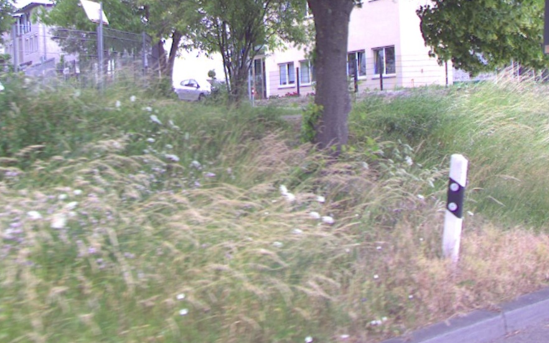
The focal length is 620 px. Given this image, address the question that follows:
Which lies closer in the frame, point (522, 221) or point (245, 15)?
point (522, 221)

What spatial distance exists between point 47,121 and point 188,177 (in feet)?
6.50

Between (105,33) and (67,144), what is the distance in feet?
49.2

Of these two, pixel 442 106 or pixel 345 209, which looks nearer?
pixel 345 209

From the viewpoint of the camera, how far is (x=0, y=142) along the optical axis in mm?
6491

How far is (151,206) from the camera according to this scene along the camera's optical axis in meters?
6.10

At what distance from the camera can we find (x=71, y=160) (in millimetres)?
6170

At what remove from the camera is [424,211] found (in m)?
7.21

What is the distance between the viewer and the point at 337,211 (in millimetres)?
7032

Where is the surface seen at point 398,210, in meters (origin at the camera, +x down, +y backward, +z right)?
(0.41, -6.96, 1.35)

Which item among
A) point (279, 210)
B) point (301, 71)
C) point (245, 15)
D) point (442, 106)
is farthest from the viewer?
point (301, 71)

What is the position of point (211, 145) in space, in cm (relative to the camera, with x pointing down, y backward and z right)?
(-34, -844, -88)

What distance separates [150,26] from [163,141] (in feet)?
47.3

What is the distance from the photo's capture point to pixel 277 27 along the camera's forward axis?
53.3ft

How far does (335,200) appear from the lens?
6.30 meters

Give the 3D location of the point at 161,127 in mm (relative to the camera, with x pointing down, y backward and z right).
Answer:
(-578, -8280, -1542)

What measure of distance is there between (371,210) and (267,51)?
1415cm

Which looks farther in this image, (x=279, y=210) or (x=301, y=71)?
(x=301, y=71)

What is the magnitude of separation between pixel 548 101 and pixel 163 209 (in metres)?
10.3

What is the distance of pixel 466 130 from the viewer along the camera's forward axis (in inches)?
452

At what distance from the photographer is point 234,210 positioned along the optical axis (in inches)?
270

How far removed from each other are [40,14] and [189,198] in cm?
1657

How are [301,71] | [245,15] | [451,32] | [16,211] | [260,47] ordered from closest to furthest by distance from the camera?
[16,211], [451,32], [245,15], [260,47], [301,71]
